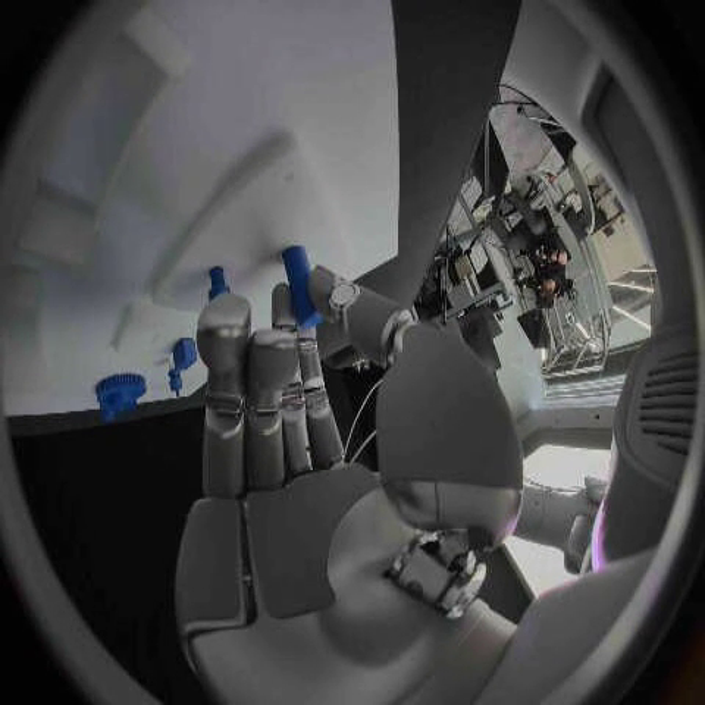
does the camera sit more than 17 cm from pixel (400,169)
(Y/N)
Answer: N.
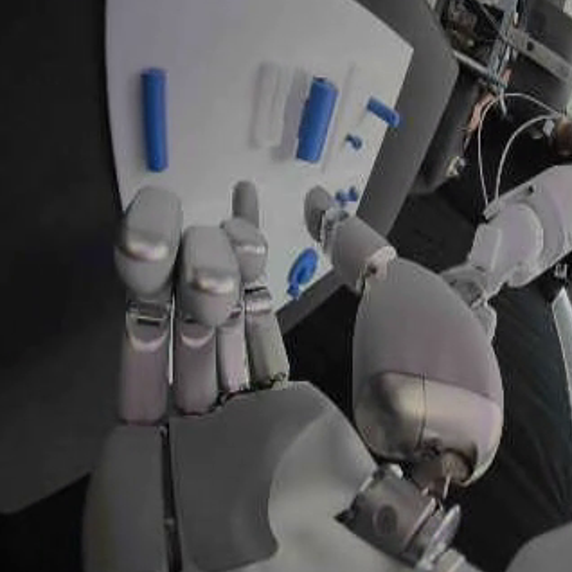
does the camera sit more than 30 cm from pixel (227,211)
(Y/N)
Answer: N.
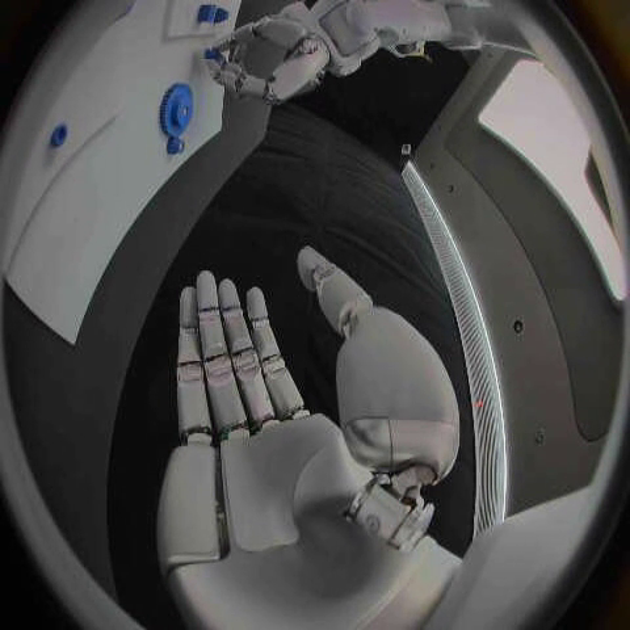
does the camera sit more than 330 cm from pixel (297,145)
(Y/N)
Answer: N.
